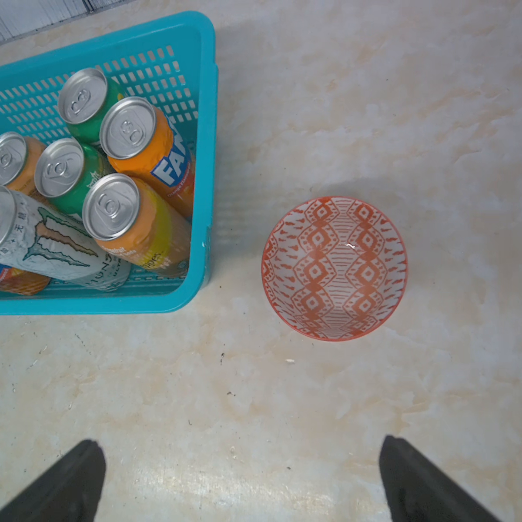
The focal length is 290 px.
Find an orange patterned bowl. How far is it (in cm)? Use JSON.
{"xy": [334, 263], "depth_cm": 28.1}
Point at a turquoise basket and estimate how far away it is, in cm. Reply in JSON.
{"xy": [157, 57], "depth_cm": 29.8}
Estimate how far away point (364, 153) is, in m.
0.30
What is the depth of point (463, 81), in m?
0.29
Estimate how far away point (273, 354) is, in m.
0.29
